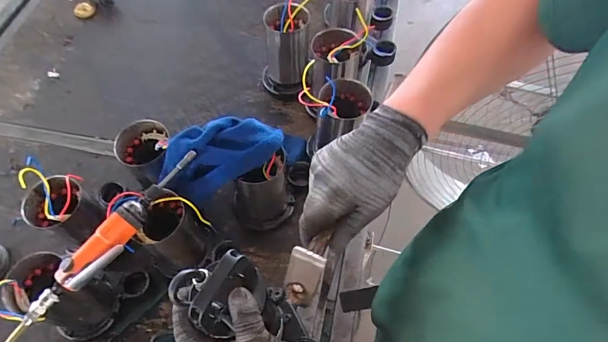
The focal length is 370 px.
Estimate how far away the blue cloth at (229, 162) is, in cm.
60.3
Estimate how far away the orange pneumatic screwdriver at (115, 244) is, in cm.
52.0
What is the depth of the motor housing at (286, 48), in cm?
81.9
